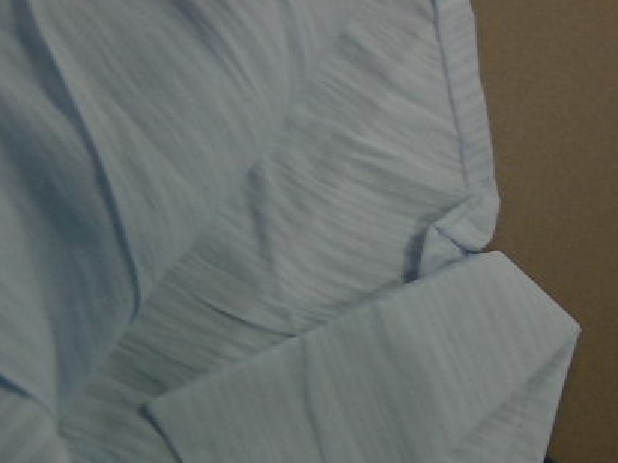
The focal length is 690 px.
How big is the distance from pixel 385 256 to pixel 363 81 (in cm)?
5.7

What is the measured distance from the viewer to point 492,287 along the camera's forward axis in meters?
0.220

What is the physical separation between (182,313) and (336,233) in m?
0.053

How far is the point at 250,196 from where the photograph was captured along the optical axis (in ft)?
0.659

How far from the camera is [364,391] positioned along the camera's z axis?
0.643 feet

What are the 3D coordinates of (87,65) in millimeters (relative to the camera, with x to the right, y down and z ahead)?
(-57, -43, 178)

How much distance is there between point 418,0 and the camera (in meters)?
0.244

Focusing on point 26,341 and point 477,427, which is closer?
point 26,341

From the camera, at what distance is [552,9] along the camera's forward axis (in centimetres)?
26.9

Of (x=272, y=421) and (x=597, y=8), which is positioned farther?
(x=597, y=8)

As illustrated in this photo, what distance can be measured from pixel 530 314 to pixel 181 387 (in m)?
0.112

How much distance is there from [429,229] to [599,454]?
0.091m

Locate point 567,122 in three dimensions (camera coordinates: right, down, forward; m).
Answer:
(0.091, -0.038, 0.257)

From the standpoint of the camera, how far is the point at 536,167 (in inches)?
9.67

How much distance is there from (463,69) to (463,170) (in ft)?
0.121

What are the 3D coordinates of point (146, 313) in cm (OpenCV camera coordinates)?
(-4.3, 2.2, 18.0)

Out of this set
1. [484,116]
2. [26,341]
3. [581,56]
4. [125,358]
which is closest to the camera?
[26,341]

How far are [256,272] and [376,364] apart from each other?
0.044 m

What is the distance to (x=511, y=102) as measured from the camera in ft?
0.816

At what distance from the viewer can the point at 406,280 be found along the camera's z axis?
21.4 centimetres

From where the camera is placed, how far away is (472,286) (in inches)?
8.55

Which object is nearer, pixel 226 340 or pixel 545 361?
pixel 226 340

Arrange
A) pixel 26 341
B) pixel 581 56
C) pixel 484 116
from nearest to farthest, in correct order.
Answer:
1. pixel 26 341
2. pixel 484 116
3. pixel 581 56
